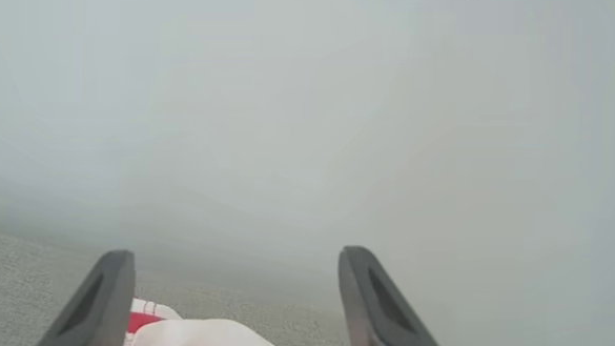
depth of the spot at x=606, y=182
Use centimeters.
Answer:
It's 47.4 centimeters away.
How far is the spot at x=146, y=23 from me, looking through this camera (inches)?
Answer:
The depth is 14.9 inches.
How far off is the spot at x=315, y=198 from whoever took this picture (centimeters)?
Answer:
About 46.5 centimeters.
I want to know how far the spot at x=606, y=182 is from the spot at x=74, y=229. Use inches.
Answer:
Around 18.8 inches.
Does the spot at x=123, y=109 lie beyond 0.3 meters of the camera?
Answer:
Yes.
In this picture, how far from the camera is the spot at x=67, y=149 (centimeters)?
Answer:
Roughly 42.2 centimeters from the viewpoint.
